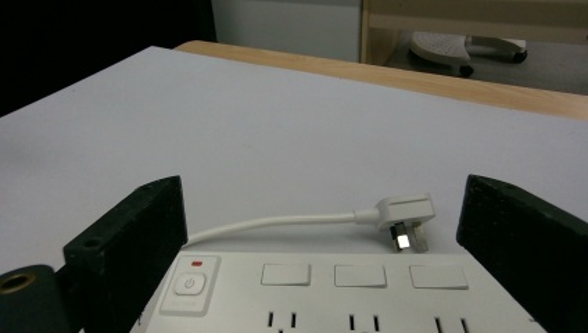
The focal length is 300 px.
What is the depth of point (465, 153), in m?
0.28
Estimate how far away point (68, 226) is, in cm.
26.1
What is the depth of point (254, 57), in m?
0.55
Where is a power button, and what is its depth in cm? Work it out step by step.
Pixel: (190, 280)
Edges: (175, 284), (204, 284)
Apparent size = 204 − 175 = 29 px
Real size ≈ 1.8 cm
Distance = focal length × real size ÷ apparent size = 300 × 1.8 ÷ 29 = 18.6 cm
